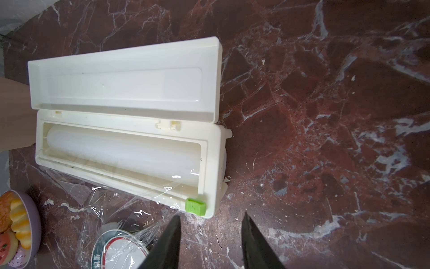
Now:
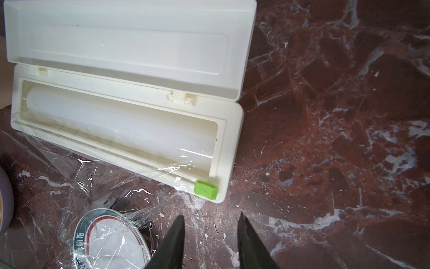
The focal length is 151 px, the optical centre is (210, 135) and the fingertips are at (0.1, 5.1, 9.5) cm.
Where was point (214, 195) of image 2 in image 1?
[203, 211]
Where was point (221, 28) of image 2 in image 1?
[194, 62]
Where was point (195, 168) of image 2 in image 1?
[187, 186]
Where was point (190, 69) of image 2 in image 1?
[173, 99]
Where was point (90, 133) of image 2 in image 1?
[97, 162]
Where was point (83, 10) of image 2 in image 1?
[87, 61]
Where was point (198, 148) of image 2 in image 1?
[186, 168]
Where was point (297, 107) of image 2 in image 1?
[281, 118]
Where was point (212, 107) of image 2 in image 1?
[194, 130]
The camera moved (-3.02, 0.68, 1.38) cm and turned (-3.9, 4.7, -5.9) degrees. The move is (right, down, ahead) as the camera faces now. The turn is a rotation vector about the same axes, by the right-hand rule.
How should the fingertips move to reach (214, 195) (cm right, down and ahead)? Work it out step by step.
Same point in image 1: (203, 211)
Lens distortion: small
Corrected for the turn = (203, 211) rotated by (3.9, -4.7, 5.9) degrees = (184, 197)
Disparity in x = 184 − 214 = -30 px
Pixels from centre = 184 − 210 = -26 px
Depth = (focal length × move right − pixels from centre × move ahead) / disparity = (151 × (-3.02) − (-26) × 1.38) / (-30) = (-456.02 − (-35.88)) / (-30) = -420.14 / (-30) = 14.0 cm
Right of the camera ≈ 0.4 cm
Down from the camera ≈ 5.2 cm
From the fingertips = (right, down, depth) − fingertips = (0.4, 5.2, 14.0) − (0.1, 5.1, 9.5) = (0.3, 0.1, 4.5) cm
If I closed now, would that point be between the fingertips? no
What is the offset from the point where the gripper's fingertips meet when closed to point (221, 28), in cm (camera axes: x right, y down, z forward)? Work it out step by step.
Same point in image 1: (194, 62)
Lens distortion: small
Corrected for the turn = (194, 62) rotated by (3.9, -4.7, 5.9) degrees = (189, 46)
Disparity in x = 189 − 221 = -32 px
Pixels from centre = 189 − 210 = -21 px
Depth = (focal length × move right − pixels from centre × move ahead) / disparity = (151 × (-3.02) − (-21) × 1.38) / (-32) = (-456.02 − (-28.98)) / (-32) = -427.04 / (-32) = 13.3 cm
Right of the camera ≈ 1.0 cm
Down from the camera ≈ -8.7 cm
From the fingertips = (right, down, depth) − fingertips = (1.0, -8.7, 13.3) − (0.1, 5.1, 9.5) = (0.9, -13.8, 3.8) cm
If I closed now, would that point be between the fingertips? no
